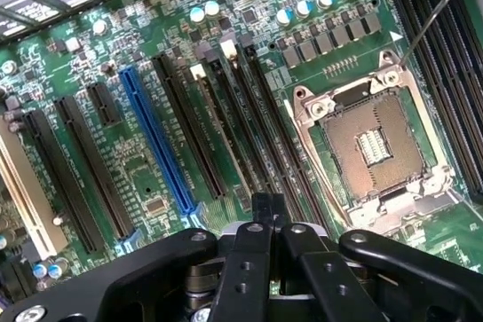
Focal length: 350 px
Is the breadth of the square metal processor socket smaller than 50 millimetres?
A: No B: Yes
A
